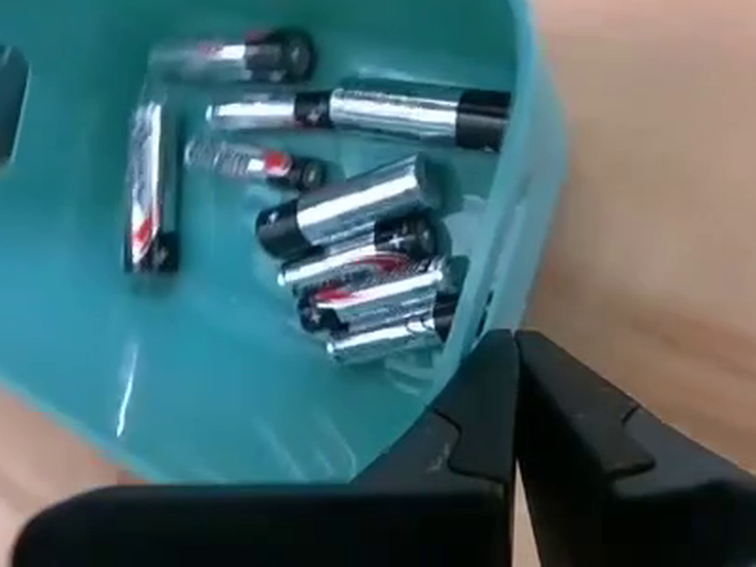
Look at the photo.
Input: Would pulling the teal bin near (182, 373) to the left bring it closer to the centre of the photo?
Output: No.
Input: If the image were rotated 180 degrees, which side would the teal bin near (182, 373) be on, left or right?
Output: Right.
